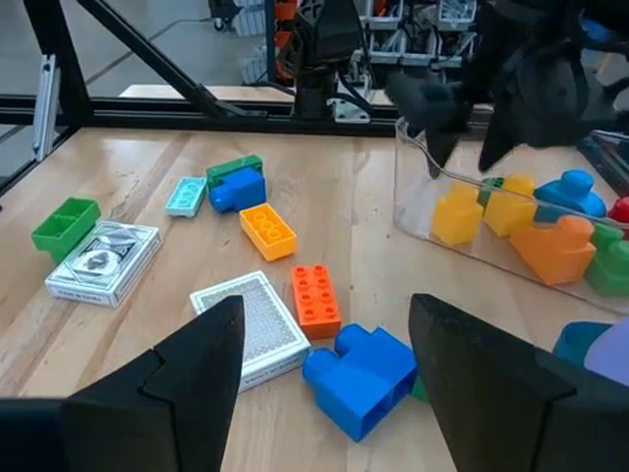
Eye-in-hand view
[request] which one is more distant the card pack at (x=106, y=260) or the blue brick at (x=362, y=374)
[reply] card pack
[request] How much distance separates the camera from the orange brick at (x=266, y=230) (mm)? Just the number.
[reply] 407
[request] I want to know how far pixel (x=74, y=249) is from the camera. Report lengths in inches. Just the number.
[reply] 15.0
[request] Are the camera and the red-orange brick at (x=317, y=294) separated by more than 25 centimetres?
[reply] Yes
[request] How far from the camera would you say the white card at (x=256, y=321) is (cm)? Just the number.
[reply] 32.4
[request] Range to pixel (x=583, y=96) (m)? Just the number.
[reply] 0.299
